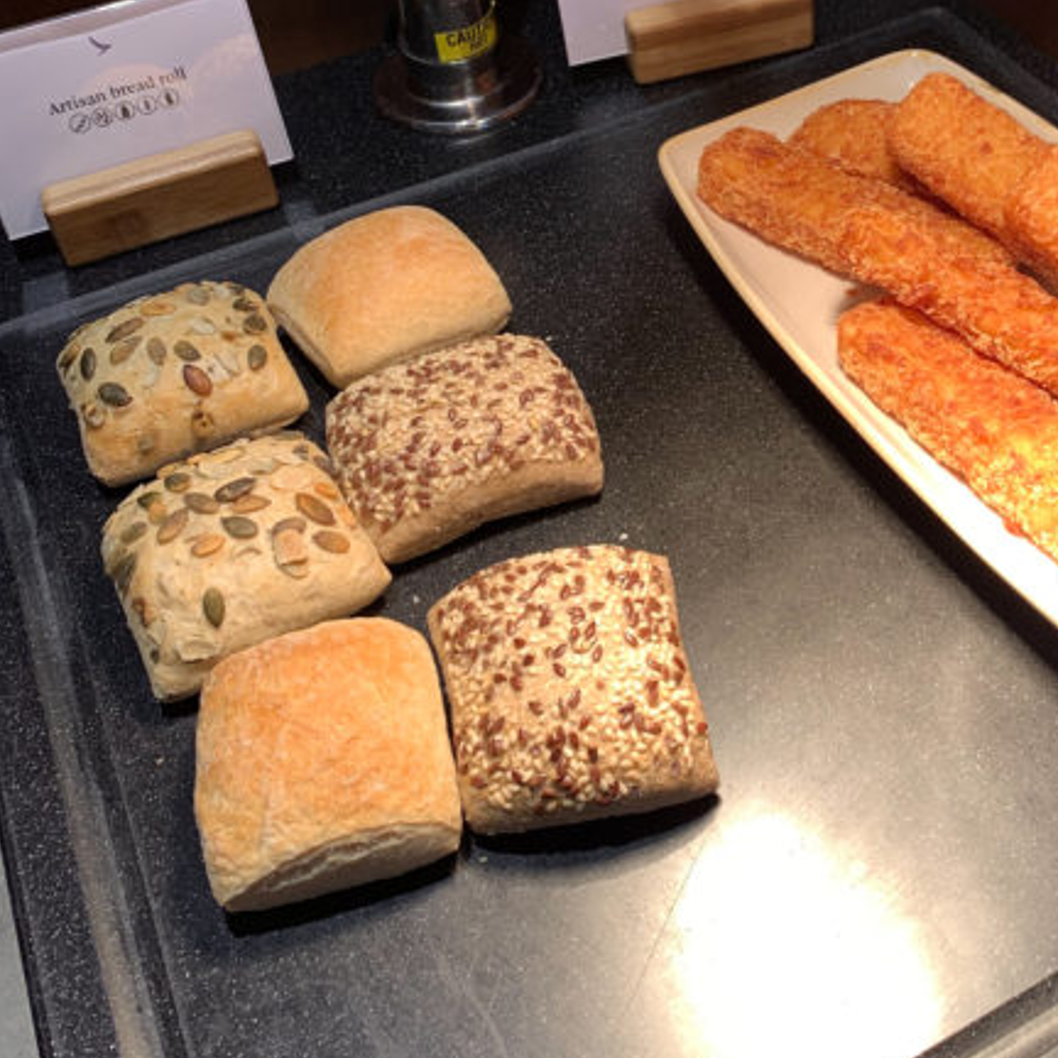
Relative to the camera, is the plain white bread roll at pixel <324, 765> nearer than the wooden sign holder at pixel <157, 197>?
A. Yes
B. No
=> A. Yes
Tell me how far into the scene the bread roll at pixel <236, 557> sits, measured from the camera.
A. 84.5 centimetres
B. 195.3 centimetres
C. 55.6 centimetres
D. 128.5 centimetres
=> C. 55.6 centimetres
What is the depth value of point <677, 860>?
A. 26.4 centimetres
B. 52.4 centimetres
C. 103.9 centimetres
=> B. 52.4 centimetres
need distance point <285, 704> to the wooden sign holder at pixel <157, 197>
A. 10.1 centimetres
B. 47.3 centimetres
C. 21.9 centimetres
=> C. 21.9 centimetres
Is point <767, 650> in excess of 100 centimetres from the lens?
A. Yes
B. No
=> B. No
